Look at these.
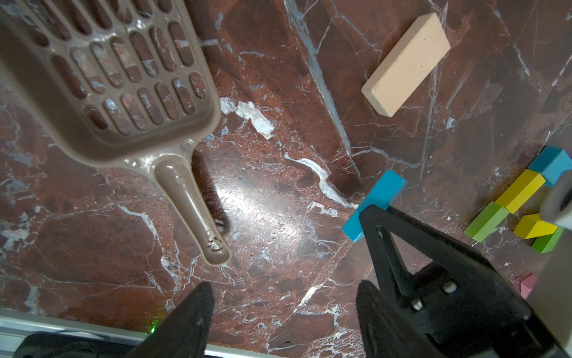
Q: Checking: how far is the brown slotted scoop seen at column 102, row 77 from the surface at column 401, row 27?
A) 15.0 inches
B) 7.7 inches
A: B
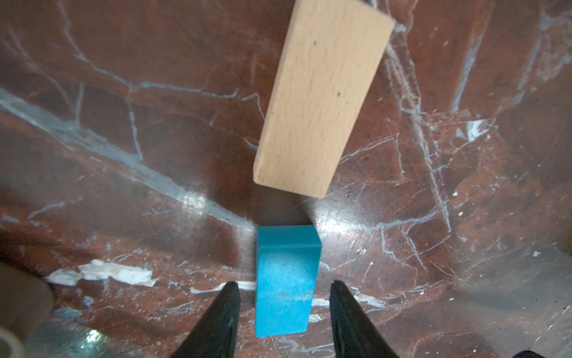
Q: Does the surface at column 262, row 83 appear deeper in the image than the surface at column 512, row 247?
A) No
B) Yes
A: A
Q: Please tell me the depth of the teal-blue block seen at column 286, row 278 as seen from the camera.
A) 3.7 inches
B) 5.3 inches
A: A
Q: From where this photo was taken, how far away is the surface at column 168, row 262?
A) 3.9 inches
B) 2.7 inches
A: A
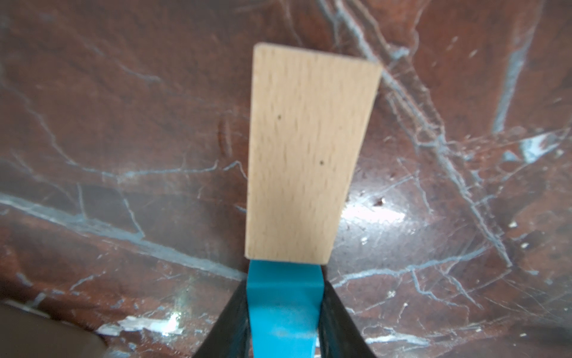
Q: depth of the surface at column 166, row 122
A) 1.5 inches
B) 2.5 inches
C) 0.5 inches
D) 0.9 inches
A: B
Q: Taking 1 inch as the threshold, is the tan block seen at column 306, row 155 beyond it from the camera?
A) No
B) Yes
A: B
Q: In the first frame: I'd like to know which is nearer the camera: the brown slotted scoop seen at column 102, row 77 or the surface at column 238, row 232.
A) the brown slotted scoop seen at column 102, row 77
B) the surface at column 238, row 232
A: A
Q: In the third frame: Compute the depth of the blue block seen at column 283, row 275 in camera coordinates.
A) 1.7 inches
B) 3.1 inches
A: B
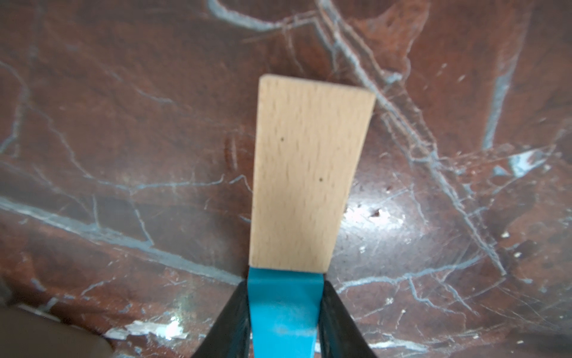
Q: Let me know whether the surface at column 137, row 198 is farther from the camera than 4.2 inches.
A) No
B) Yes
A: A
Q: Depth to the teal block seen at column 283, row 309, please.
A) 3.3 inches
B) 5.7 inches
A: A
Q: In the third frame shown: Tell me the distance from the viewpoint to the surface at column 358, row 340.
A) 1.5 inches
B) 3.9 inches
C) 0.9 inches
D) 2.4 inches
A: D
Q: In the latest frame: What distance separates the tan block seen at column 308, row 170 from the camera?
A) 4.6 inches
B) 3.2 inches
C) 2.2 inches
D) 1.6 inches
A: C
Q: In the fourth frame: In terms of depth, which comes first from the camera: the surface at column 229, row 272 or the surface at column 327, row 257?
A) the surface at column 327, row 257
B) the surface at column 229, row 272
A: A
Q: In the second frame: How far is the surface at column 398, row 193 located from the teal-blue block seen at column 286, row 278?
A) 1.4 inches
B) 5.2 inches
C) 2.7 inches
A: C
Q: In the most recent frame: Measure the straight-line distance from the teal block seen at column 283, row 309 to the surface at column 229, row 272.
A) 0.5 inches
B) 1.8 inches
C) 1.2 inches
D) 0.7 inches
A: C
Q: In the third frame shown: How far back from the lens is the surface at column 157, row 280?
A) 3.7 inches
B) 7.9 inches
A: A
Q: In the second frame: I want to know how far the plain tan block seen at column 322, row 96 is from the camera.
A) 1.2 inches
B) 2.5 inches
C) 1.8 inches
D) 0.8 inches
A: B
